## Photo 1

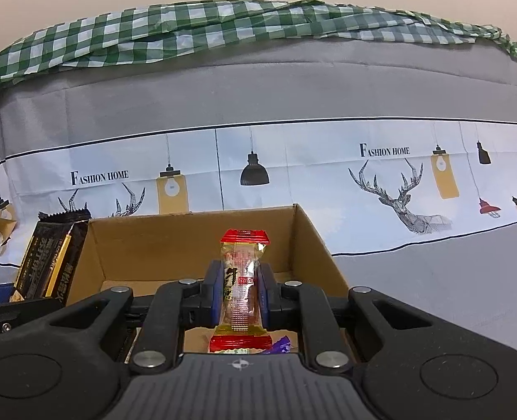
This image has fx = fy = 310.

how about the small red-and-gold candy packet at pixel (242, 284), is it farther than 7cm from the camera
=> yes
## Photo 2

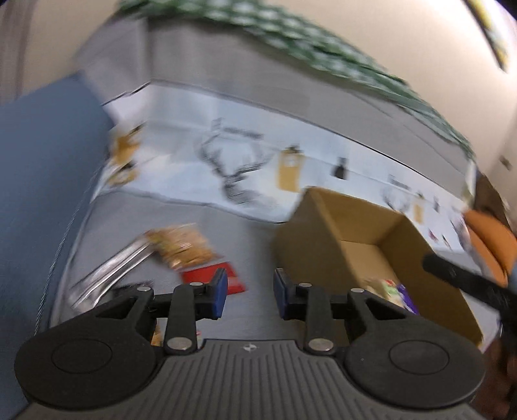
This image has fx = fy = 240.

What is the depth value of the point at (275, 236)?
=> 43.8cm
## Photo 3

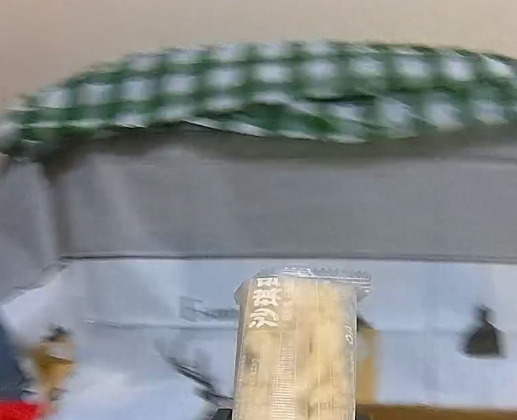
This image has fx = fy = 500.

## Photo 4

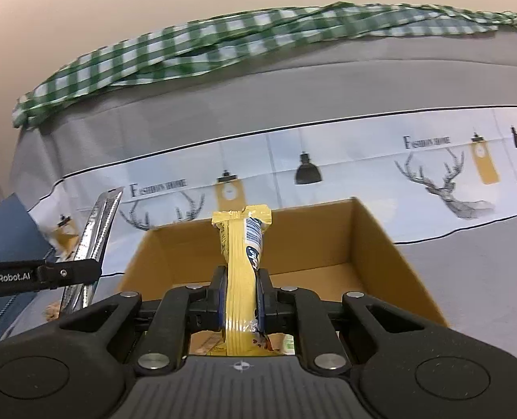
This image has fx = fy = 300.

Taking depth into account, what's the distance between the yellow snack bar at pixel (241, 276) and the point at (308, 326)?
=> 6.0cm
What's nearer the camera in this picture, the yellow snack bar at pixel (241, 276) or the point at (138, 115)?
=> the yellow snack bar at pixel (241, 276)
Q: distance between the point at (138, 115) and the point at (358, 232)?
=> 51.6cm
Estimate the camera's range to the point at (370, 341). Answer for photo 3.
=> 59.9cm
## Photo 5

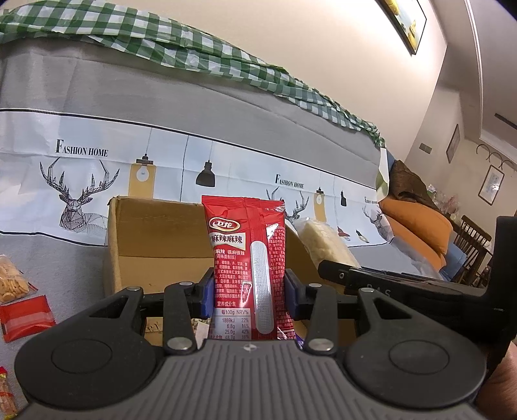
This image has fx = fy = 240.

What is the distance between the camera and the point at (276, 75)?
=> 63.9cm
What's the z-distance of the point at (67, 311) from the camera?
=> 22.7cm
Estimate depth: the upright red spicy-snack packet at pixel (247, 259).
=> 13.6cm
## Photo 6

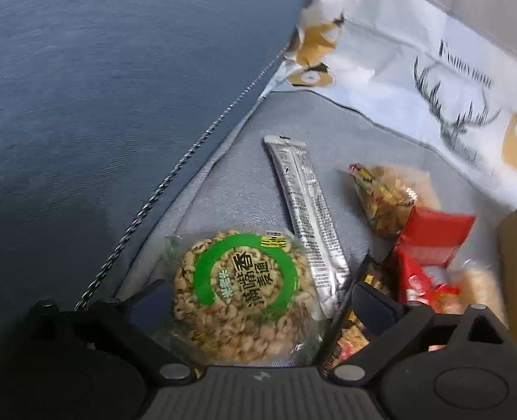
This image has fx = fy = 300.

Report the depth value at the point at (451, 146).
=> 35.5cm
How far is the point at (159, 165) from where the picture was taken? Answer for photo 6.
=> 15.9cm
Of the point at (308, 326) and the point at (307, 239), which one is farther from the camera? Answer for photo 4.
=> the point at (307, 239)
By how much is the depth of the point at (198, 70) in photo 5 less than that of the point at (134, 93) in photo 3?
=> 19.8cm
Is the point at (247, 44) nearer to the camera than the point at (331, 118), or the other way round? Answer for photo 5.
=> the point at (247, 44)
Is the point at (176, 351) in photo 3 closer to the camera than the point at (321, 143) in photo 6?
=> no
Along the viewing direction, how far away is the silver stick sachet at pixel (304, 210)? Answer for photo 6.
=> 23.0cm
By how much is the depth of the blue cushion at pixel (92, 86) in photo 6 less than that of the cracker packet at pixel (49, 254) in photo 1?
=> 6.6cm
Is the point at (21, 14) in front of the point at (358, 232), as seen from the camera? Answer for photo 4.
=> no
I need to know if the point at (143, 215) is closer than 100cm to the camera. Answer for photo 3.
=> yes
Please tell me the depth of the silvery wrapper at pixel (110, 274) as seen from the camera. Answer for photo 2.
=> 26.4cm
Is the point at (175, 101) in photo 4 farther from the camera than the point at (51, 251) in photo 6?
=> yes
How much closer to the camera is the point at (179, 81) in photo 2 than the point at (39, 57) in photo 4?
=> 21.6cm
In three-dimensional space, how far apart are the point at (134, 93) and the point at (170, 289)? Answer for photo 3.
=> 27.9cm
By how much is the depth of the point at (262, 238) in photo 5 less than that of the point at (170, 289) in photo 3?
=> 50.8cm
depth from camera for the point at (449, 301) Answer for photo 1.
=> 38.1cm
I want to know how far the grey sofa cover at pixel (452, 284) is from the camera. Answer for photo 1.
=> 41.4cm
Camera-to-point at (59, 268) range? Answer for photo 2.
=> 22.3cm
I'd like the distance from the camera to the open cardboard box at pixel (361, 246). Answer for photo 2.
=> 50.1cm
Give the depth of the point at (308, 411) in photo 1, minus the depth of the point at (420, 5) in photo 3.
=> -67.9cm
